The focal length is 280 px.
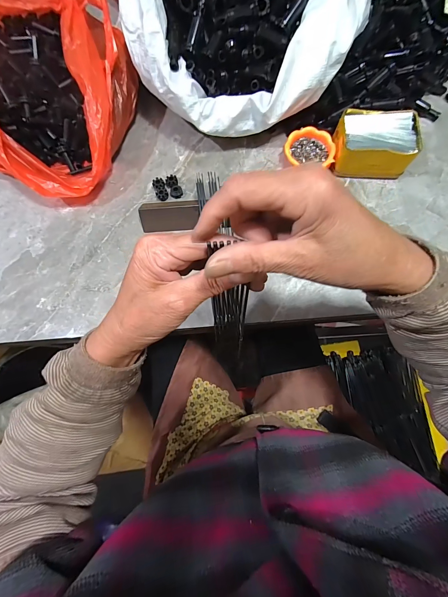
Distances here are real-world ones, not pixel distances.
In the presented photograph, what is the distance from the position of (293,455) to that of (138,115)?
56.7cm

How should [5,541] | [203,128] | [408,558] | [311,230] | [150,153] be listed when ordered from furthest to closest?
1. [150,153]
2. [203,128]
3. [5,541]
4. [408,558]
5. [311,230]

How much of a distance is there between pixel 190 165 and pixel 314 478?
45.7 centimetres

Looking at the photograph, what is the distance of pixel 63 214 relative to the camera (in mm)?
449

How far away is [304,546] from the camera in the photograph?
0.629 feet

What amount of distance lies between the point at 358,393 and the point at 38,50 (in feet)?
4.062

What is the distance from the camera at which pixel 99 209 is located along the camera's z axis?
45.0cm

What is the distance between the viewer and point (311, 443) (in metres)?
0.284

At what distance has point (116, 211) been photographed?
1.470 ft

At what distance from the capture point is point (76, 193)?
43.4cm

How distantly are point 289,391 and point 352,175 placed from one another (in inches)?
15.28

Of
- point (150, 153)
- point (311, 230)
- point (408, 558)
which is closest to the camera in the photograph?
point (311, 230)

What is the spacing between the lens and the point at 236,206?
168mm

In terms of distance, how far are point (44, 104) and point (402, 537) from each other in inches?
26.21

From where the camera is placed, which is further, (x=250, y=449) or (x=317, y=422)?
(x=317, y=422)

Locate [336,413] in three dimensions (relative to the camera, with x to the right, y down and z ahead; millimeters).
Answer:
(204, 208, 522)

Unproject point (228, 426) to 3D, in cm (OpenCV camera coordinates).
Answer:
(0.8, 21.8, 49.4)

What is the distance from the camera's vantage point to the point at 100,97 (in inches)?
15.43

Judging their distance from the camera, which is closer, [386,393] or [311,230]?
[311,230]

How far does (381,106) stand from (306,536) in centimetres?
58.1

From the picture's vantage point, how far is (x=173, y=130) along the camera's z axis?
1.585 feet

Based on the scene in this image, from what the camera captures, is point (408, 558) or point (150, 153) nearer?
point (408, 558)

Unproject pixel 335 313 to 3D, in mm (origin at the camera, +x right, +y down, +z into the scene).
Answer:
(155, 19, 393)
